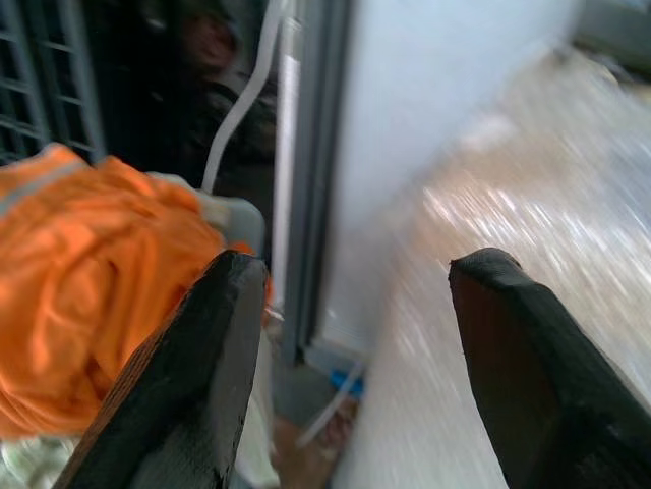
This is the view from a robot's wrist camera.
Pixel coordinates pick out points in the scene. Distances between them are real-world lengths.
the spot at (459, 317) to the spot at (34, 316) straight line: 30.0 centimetres
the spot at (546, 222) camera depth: 19.8 centimetres
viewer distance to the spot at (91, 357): 29.8 centimetres
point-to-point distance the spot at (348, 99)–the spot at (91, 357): 61.3 centimetres
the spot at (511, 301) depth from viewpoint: 7.4 centimetres
